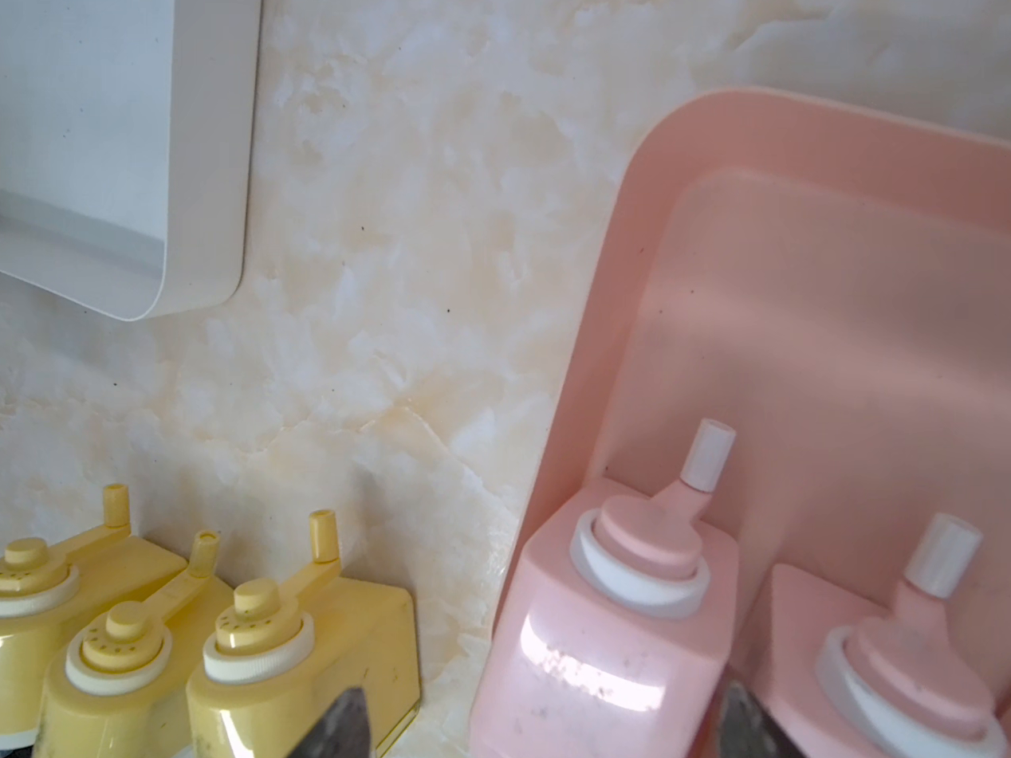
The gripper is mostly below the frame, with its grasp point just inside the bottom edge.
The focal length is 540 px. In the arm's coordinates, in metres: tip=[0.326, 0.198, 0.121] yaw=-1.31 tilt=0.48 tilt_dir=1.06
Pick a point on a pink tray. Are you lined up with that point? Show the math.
Pink tray: pixel (999, 333)
Where the gripper would land: (592, 642)
Gap right in the image ≈ 0.095 m
Gap up in the image ≈ 0.067 m
Image right, in the arm's axes = (cos(yaw), sin(yaw)) = (cos(-1.31), sin(-1.31)) = (0.258, -0.966)
Image up, in the arm's axes = (-sin(yaw), cos(yaw)) = (0.966, 0.258)
Move = gap right × image right + gap up × image up = 0.095 × (0.258, -0.966) + 0.067 × (0.966, 0.258) = (0.089, -0.074) m
Goal = tip + move = (0.326, 0.198) + (0.089, -0.074) = (0.415, 0.124) m
Length of the move = √(0.089² + (-0.074)²) = 0.116 m
Lined up (within 0.02 m)? 0.116 ≥ 0.02, so no
